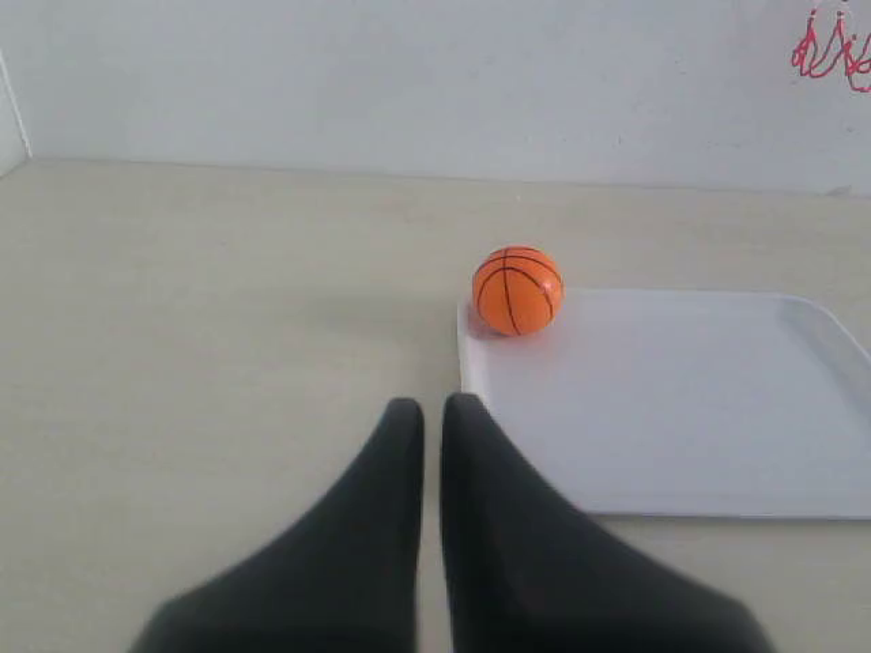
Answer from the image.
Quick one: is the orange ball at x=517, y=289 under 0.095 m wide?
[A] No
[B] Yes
B
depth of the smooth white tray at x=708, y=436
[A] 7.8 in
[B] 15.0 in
B
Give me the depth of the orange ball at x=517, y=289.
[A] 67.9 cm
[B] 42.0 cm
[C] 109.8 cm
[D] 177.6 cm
B
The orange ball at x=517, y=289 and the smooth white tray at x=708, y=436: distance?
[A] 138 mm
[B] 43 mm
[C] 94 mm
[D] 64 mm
A
